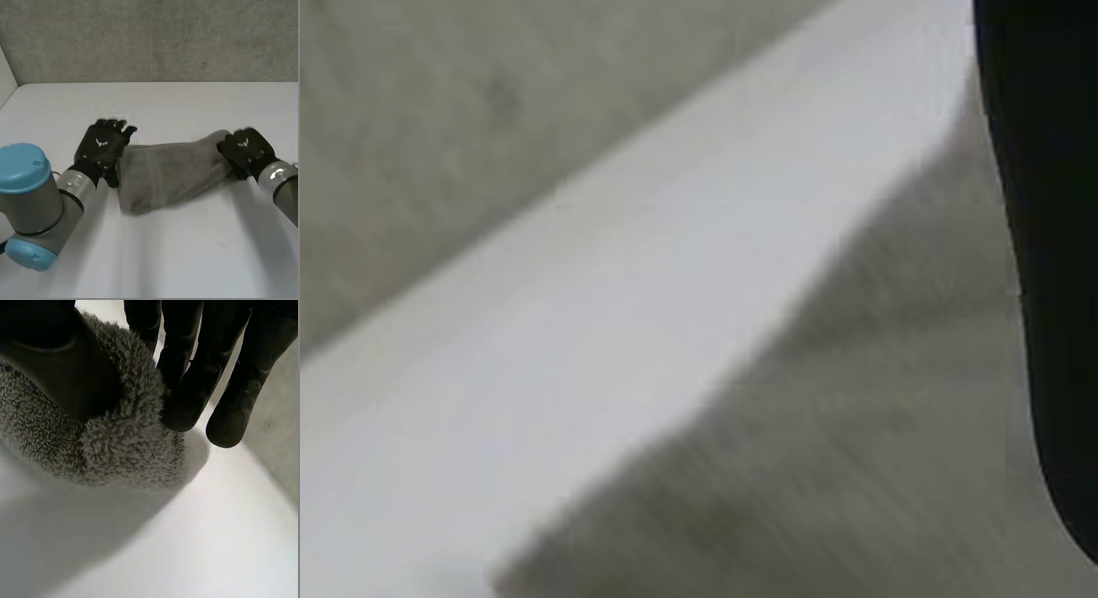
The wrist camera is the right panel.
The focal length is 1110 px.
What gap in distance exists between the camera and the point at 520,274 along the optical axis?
1.973ft

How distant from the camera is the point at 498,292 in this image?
58.9 centimetres

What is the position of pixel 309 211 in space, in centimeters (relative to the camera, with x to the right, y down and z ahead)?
(-23.3, -5.3, 64.2)

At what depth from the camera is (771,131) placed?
62.7 cm

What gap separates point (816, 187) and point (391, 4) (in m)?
0.314

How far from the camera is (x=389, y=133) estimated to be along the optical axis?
2.199 feet

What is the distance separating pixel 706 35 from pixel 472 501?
1.661 feet

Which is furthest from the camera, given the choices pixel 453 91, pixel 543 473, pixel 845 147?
pixel 453 91

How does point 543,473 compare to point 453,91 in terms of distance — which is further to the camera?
point 453,91

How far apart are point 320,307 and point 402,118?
0.422 feet

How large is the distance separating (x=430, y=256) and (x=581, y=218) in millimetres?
112

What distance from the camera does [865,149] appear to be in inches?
21.01

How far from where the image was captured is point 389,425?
487 millimetres

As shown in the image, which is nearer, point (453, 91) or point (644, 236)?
point (644, 236)

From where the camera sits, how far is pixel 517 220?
2.333 feet

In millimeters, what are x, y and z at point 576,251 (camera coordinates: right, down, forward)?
(-66, -25, 591)

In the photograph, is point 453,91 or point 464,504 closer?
point 464,504

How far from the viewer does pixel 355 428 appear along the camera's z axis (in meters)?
0.501

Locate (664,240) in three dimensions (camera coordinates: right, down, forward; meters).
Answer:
(-0.018, -0.028, 0.539)

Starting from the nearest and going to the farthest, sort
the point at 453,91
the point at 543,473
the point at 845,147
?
the point at 543,473 → the point at 845,147 → the point at 453,91

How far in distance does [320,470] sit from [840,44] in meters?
0.442

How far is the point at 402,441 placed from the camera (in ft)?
1.516

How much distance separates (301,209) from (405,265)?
0.242 feet
